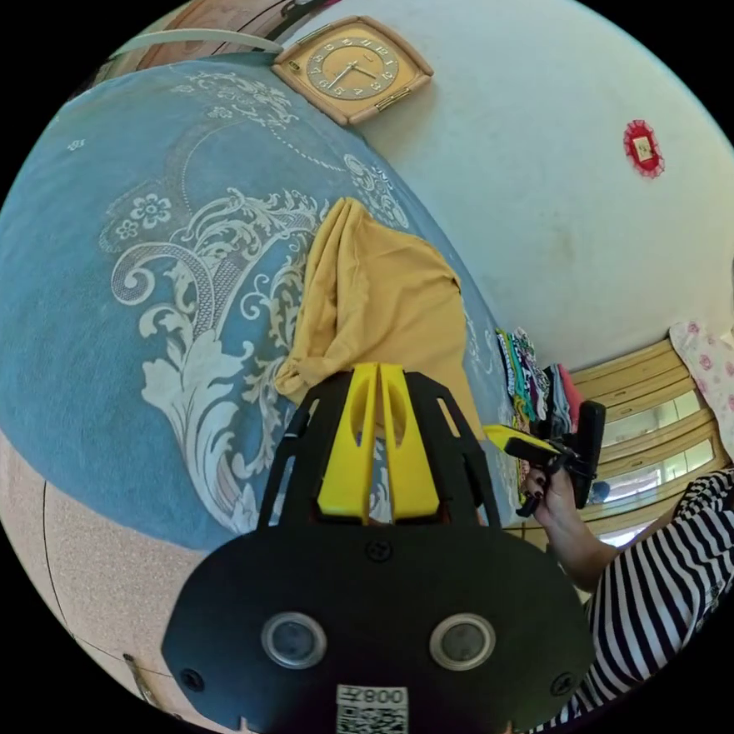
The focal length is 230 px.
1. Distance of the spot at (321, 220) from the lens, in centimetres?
That's 28 centimetres.
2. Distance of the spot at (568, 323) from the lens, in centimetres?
That's 108 centimetres.
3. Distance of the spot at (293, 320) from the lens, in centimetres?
That's 20 centimetres.
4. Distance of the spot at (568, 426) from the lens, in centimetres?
That's 100 centimetres.
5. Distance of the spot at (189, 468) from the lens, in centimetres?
That's 11 centimetres.
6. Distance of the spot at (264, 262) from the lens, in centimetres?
That's 19 centimetres.
